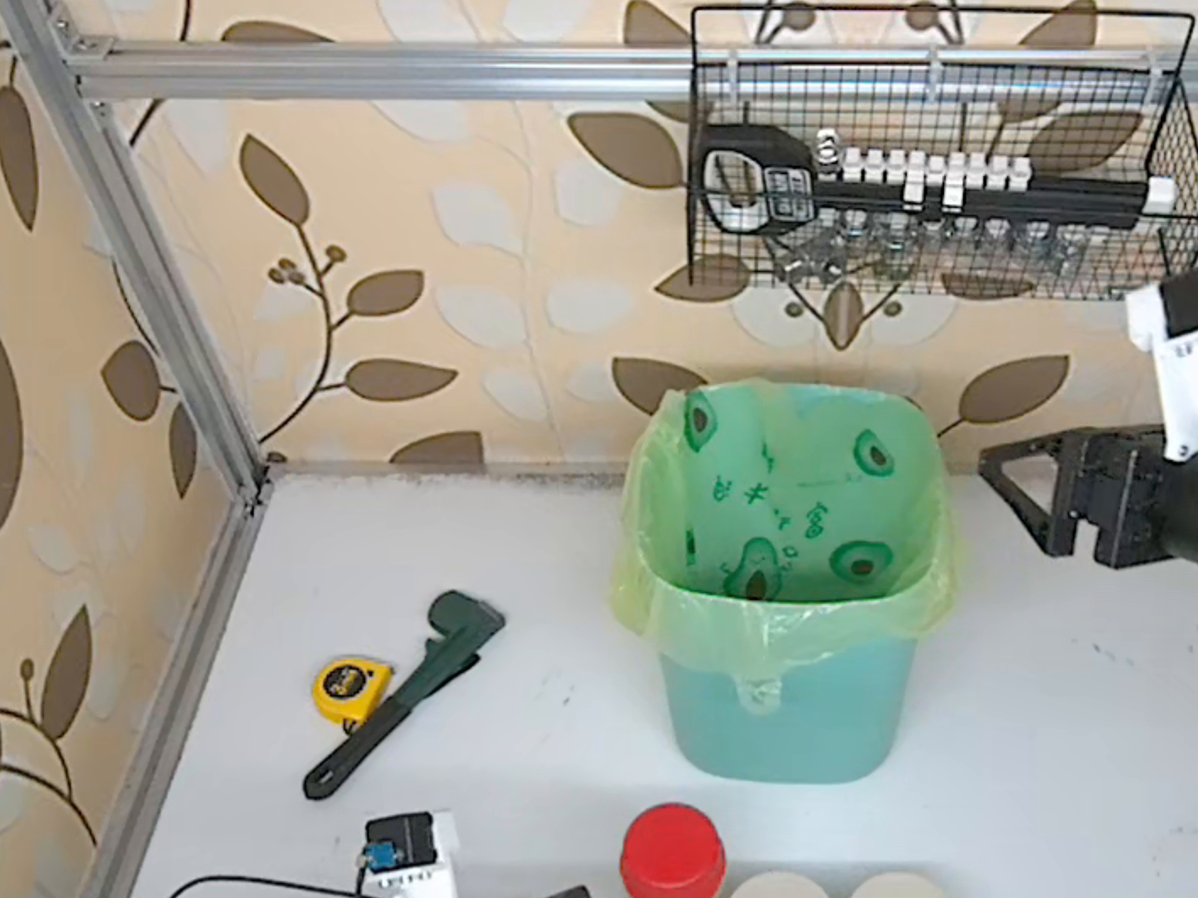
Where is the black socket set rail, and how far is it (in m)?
(748, 176), 0.863 m
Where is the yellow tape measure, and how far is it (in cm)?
(347, 689), 104.1 cm
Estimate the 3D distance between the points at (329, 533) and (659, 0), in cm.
59.2
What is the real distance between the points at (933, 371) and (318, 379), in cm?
58.5
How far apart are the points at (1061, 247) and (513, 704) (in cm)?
57.3
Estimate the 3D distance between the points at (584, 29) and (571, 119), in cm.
7.2
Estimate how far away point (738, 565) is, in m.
1.03
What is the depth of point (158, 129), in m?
0.99
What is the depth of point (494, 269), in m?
1.08
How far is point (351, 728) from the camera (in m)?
1.03
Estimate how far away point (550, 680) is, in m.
1.07
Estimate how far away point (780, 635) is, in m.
0.80
